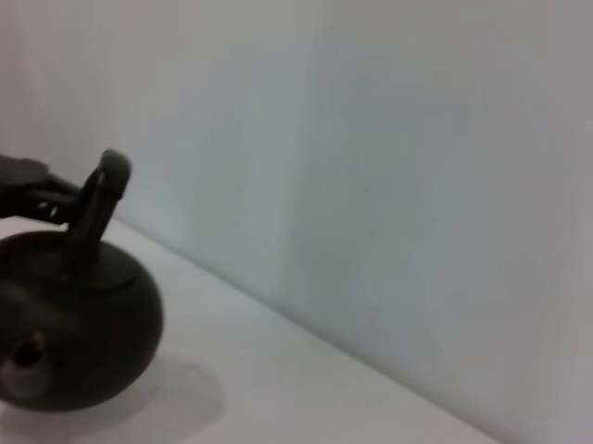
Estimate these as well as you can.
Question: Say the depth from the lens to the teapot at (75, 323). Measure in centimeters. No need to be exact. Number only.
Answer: 32

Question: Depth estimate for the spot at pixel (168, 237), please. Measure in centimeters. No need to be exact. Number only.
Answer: 72

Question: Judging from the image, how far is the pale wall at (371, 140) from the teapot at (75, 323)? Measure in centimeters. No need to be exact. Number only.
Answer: 27

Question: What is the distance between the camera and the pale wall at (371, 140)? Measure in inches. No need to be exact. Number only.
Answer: 19

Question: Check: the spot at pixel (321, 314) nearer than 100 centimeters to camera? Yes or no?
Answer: yes

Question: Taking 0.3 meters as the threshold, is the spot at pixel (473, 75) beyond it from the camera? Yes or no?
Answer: yes

